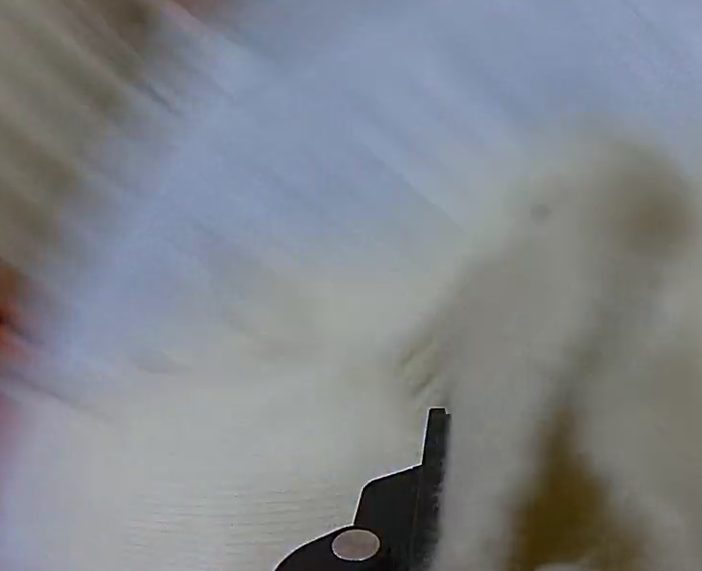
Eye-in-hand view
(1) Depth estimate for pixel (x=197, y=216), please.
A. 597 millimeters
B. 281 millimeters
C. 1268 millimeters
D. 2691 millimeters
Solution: A. 597 millimeters
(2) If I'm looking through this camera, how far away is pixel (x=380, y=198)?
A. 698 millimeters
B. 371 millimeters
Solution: B. 371 millimeters
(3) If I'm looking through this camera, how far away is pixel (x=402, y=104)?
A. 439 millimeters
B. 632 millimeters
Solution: A. 439 millimeters
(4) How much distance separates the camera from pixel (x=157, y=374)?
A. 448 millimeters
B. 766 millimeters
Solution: A. 448 millimeters
